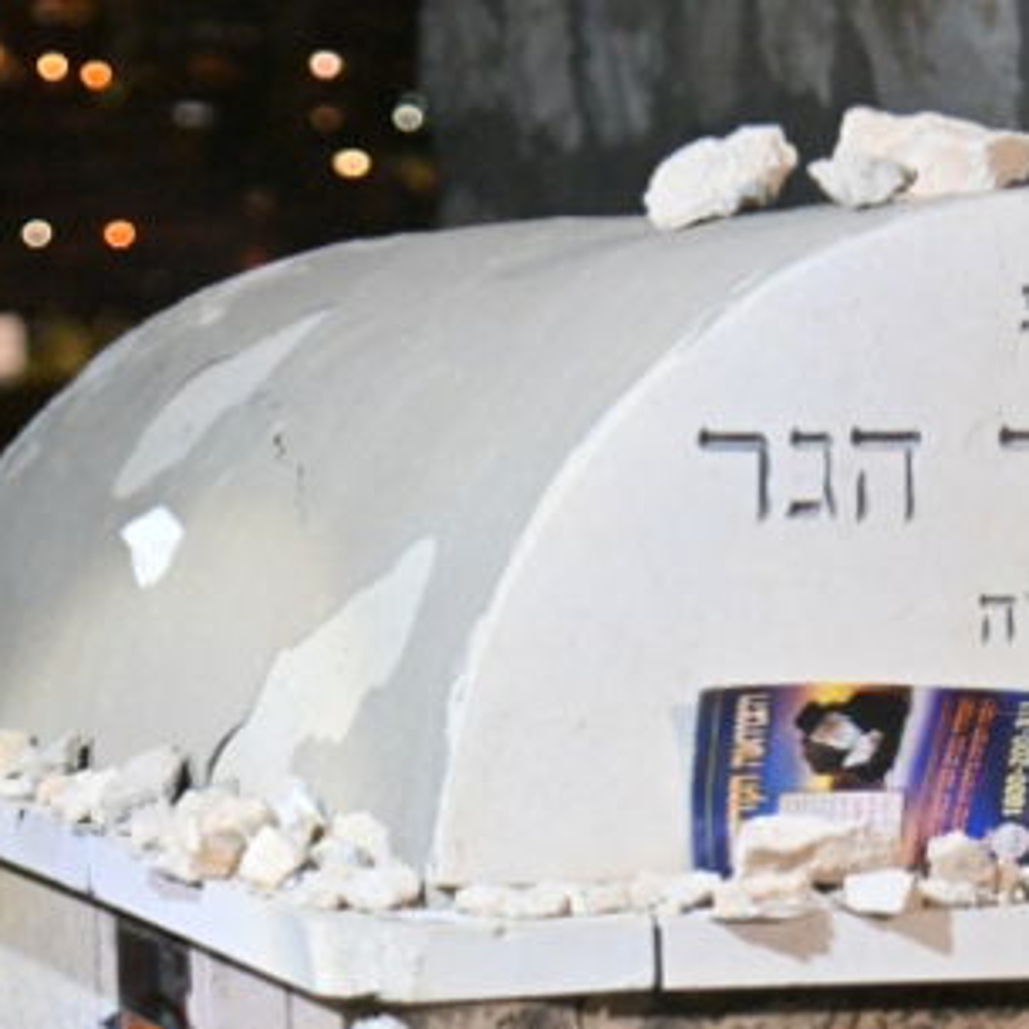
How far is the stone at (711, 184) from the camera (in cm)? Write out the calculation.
Edges: (642, 200), (799, 155)
Actual span ≈ 11.0 cm
Span in pixels = √((799 - 642)² + (200 - 155)²) = 163 px
Focal length ≈ 7180 px
Depth = focal length · actual span / span in pixels = 7180 · 11.0 / 163 = 484.5 cm
